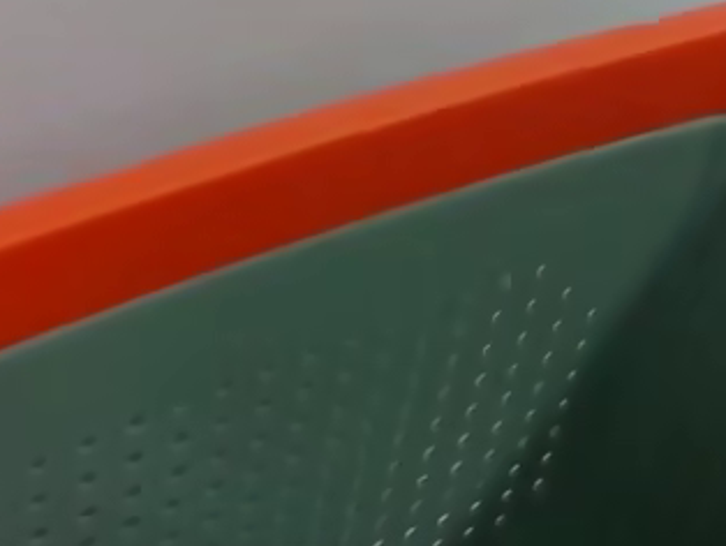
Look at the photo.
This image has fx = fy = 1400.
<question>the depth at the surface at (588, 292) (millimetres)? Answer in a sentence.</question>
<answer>From the lens, the surface at (588, 292) is about 327 mm away.</answer>
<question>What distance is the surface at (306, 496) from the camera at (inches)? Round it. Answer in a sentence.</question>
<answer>The surface at (306, 496) is at a depth of 12 in.</answer>
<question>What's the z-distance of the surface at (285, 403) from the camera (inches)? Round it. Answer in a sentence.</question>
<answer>The range from the camera to the surface at (285, 403) is 11 in.</answer>
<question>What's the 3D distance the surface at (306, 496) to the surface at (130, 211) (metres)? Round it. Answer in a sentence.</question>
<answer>The real-world distance between the surface at (306, 496) and the surface at (130, 211) is approximately 0.11 m.</answer>
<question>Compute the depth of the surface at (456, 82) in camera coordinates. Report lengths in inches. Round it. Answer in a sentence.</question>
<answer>Along the camera's viewing axis, the surface at (456, 82) is 10 in out.</answer>
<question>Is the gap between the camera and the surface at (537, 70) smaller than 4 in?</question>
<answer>no</answer>
